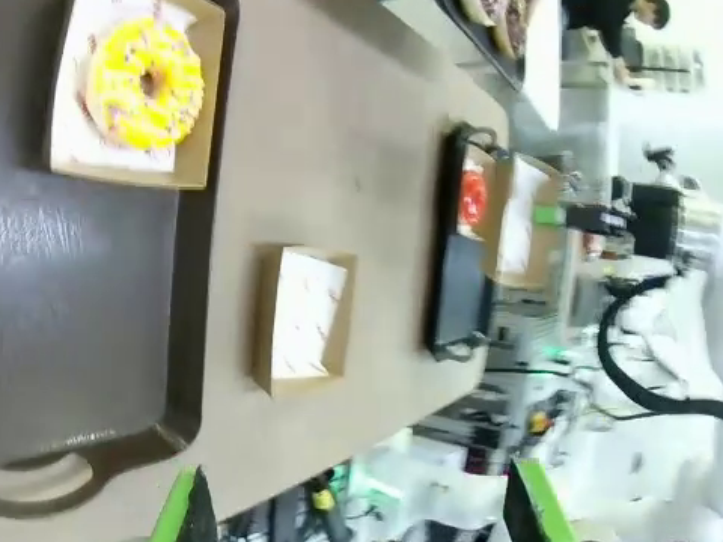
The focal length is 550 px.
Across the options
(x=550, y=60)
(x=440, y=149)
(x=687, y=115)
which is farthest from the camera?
(x=687, y=115)

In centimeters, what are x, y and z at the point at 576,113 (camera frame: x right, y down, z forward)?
(155.3, -115.4, 364.9)

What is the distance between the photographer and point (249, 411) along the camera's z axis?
516 millimetres

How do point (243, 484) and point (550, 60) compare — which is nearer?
point (243, 484)

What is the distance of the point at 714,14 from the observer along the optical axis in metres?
3.42

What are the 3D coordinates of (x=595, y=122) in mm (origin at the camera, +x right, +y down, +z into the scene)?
(1682, -1083, 3595)

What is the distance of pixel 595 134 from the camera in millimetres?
3608

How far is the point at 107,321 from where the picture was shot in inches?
14.43

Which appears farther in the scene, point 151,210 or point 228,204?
point 228,204

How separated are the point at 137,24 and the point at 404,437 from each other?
106.0 cm

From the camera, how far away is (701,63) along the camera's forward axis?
3.64 meters

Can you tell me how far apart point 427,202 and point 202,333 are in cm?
47.8

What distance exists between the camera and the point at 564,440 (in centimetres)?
293.9

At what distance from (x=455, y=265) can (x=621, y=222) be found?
0.36 metres

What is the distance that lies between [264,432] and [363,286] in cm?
22.8

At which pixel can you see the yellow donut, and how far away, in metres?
[145, 80], 0.342 metres

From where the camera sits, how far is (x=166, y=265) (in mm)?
411

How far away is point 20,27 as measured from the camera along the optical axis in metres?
0.28
